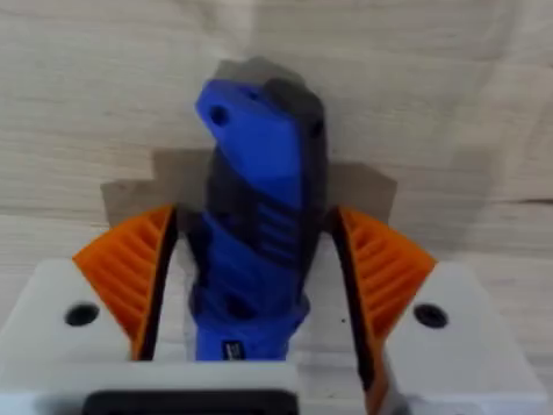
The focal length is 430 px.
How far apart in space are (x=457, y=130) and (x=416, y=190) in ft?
0.101

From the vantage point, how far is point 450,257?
0.726 feet

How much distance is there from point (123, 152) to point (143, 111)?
0.022 metres

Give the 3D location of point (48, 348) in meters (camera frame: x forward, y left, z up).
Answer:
(0.115, 0.064, -0.040)

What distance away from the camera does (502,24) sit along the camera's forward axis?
0.513ft

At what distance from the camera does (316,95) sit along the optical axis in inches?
6.46

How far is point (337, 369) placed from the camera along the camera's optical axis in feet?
0.893

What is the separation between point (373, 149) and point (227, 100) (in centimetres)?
6.5

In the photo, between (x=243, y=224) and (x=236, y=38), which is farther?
(x=243, y=224)

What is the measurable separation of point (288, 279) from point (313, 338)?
7.7cm

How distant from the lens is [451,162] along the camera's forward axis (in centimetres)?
18.9

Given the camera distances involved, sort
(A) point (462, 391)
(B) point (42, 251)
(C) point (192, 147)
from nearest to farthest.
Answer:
(A) point (462, 391)
(C) point (192, 147)
(B) point (42, 251)

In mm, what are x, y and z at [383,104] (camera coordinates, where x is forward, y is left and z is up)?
(171, -42, 41)

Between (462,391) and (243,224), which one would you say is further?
(243,224)

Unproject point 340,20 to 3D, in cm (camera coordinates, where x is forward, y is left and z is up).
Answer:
(15.2, -2.3, 6.7)

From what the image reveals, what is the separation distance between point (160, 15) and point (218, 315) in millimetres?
132

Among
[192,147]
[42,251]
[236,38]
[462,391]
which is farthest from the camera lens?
[42,251]

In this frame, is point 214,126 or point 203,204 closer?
point 214,126

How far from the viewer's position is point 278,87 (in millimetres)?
154

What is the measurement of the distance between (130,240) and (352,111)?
0.103 metres

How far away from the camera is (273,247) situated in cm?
17.4

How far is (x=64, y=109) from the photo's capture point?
164 millimetres

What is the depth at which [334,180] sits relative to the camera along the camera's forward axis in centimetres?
19.1
